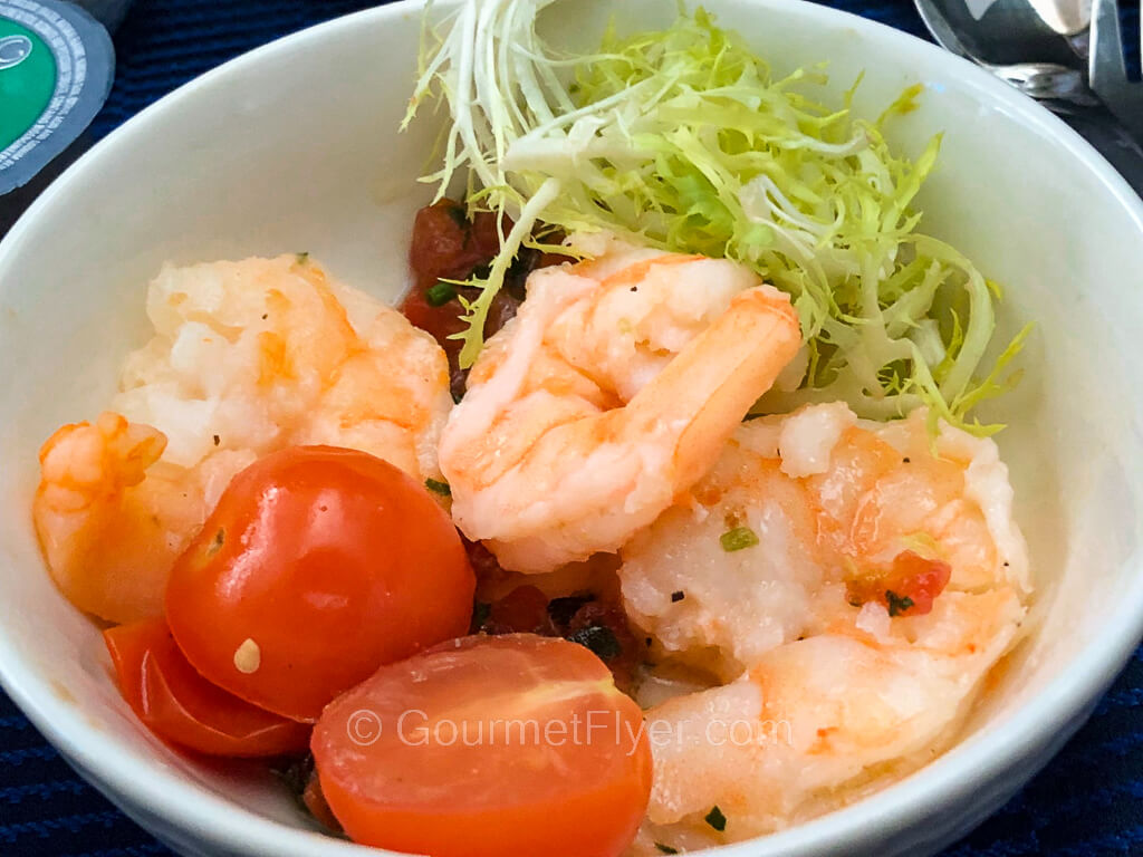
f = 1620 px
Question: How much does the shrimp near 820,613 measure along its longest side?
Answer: My estimate is 48 millimetres.

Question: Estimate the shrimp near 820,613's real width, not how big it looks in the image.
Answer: 33 millimetres, roughly.

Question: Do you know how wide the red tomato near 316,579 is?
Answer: 27 millimetres or so.

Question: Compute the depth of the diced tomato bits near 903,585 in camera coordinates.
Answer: The diced tomato bits near 903,585 sits about 149 millimetres away.

